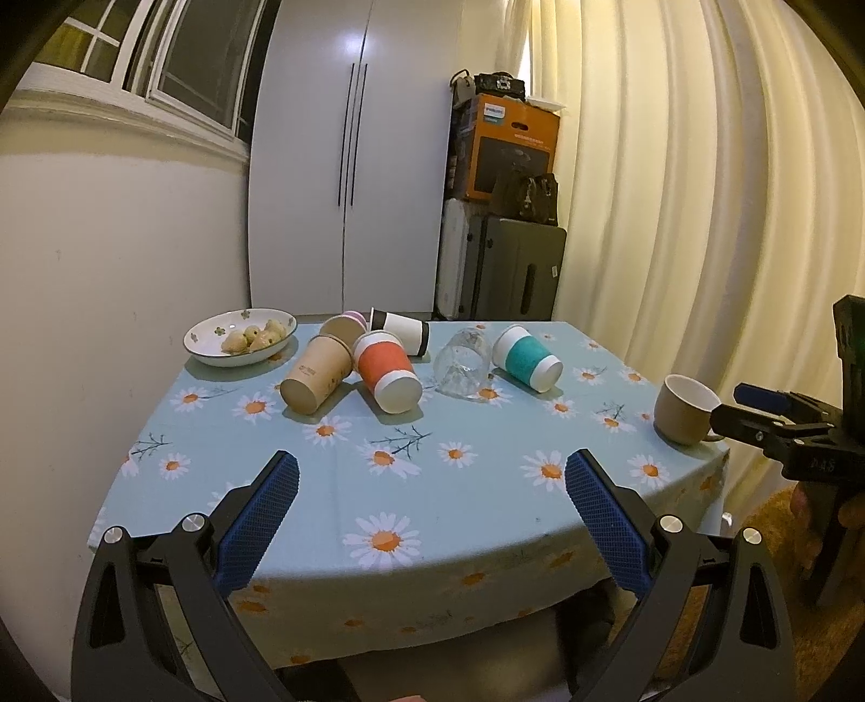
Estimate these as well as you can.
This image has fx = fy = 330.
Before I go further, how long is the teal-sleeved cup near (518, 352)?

106 millimeters

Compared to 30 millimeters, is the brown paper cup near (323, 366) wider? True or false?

true

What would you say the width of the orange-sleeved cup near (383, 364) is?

58 millimeters

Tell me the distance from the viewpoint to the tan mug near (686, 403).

334 millimeters

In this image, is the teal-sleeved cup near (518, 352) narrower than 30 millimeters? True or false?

false

